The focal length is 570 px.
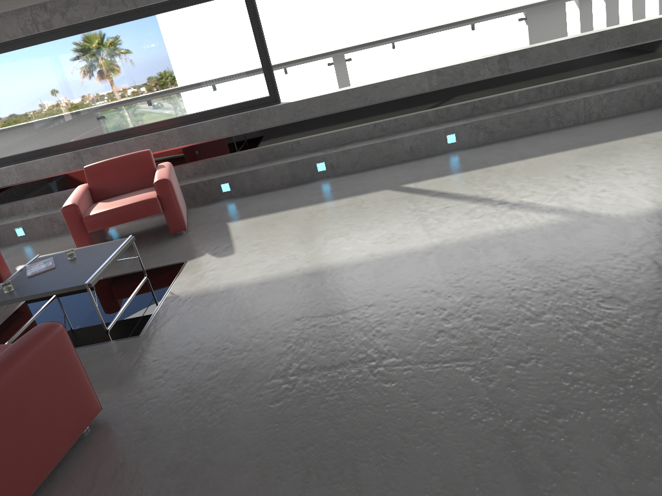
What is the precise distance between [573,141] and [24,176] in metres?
6.99

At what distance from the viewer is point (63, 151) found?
25.4ft

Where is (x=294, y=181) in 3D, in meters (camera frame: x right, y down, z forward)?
(-0.47, -0.86, 7.34)

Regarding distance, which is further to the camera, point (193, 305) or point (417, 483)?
point (193, 305)

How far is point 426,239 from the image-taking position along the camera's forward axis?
4.77 meters

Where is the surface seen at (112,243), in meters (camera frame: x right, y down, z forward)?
(-1.99, -0.04, 5.21)

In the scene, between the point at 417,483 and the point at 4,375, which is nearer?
the point at 417,483

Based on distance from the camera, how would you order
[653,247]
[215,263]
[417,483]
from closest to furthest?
[417,483], [653,247], [215,263]

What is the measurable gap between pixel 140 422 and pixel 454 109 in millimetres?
5593

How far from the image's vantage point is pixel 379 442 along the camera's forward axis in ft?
8.86

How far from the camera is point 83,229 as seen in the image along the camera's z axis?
6.14 meters

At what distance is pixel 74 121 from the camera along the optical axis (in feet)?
25.2

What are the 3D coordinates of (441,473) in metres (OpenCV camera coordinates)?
(0.47, 0.96, 2.44)

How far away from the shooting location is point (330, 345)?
3.58m

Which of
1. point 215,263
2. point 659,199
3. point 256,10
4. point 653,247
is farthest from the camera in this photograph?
point 256,10

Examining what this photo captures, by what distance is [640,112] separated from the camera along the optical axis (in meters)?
6.86

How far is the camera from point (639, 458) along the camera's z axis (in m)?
2.29

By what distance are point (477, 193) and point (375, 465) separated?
3529 mm

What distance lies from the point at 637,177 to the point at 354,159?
329cm

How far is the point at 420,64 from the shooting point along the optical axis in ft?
31.1

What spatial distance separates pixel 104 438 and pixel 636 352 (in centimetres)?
288

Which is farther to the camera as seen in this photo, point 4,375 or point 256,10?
point 256,10

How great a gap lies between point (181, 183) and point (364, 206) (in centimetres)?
284
